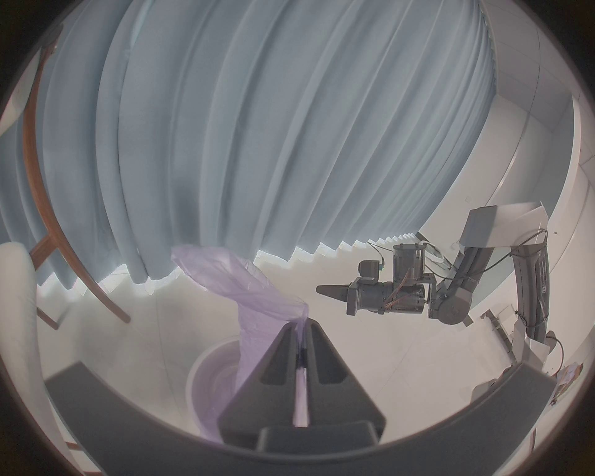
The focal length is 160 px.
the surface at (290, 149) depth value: 48 centimeters
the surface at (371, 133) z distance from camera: 51 centimeters
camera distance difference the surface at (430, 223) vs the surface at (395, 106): 143 centimeters
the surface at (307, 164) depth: 52 centimeters
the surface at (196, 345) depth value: 39 centimeters
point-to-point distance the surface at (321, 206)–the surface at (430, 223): 212 centimeters
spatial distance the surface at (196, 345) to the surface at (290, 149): 69 centimeters
